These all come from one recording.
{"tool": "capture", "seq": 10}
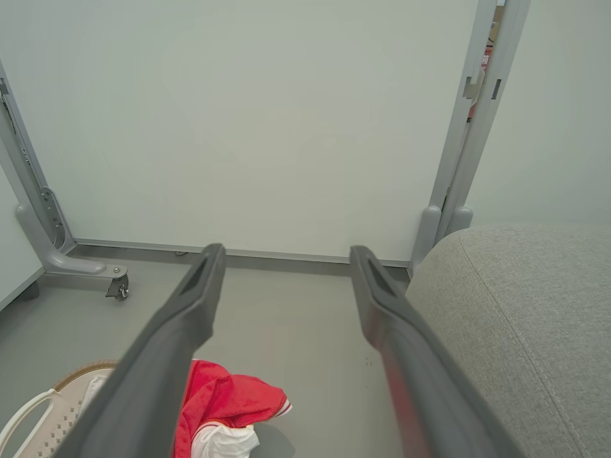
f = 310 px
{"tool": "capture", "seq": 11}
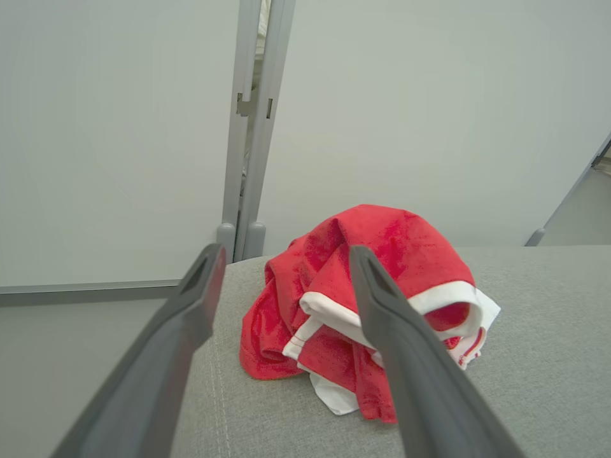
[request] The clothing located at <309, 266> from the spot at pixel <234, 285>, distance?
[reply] Roughly 16.0 cm
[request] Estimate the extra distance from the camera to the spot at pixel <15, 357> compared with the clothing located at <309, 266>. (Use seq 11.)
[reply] Roughly 27.6 cm
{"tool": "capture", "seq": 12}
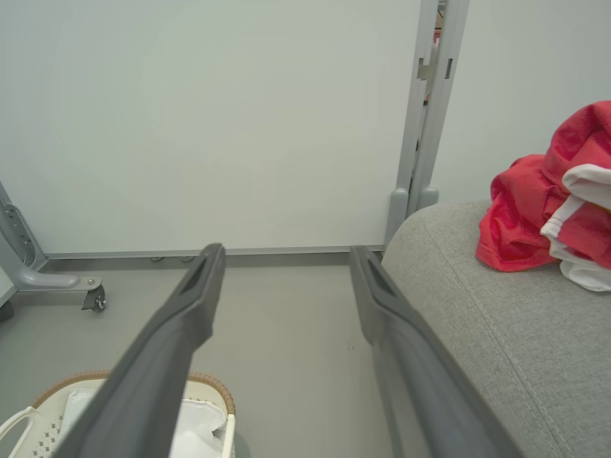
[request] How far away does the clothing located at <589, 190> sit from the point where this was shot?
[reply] Roughly 26.7 cm
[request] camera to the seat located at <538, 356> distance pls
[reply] Roughly 25.8 cm
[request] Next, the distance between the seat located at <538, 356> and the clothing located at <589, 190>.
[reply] Roughly 14.0 cm
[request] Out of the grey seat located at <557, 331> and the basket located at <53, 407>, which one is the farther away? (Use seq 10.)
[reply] The basket
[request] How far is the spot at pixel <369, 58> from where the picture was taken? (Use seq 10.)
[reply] Roughly 59.0 cm
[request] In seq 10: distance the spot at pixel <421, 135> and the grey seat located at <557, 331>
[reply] Roughly 45.9 cm
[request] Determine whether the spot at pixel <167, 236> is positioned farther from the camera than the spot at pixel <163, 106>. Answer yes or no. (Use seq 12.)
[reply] Yes
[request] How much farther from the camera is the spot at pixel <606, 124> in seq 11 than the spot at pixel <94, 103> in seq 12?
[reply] 28.1 cm
